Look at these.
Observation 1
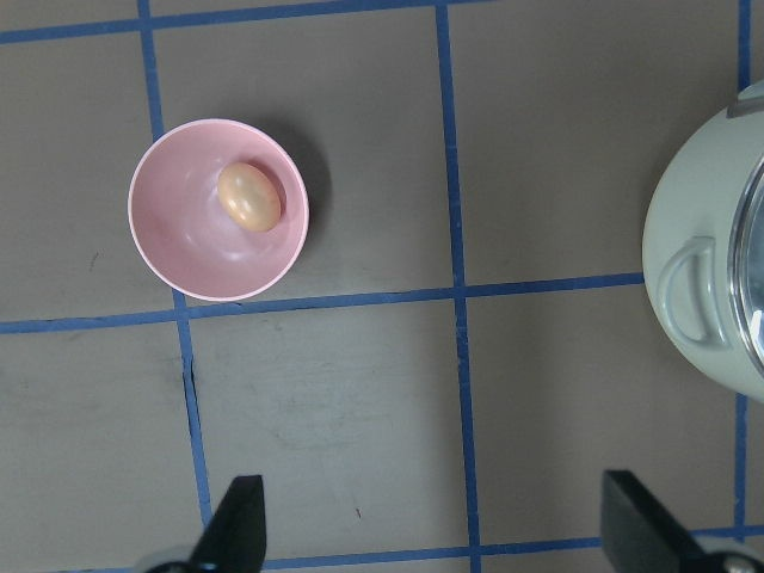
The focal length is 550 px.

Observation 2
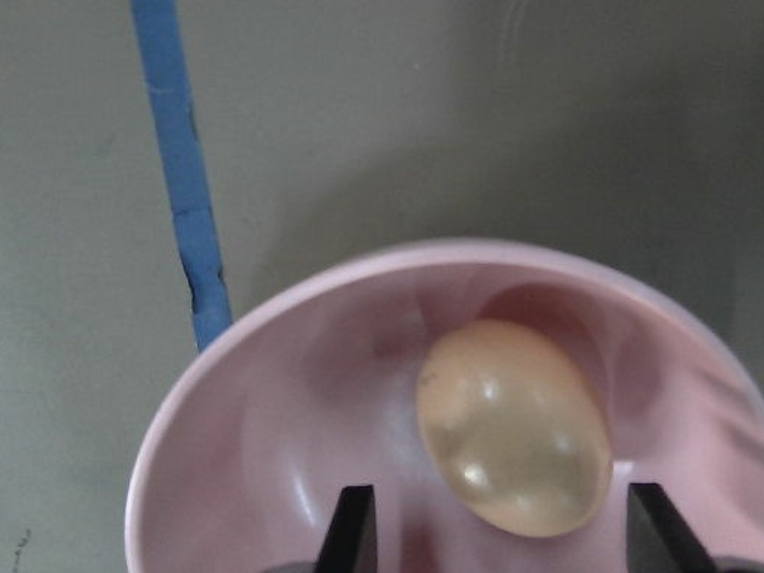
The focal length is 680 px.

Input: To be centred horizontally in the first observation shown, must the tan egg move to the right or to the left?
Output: Right.
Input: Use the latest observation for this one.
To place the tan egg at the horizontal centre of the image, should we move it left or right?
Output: Left.
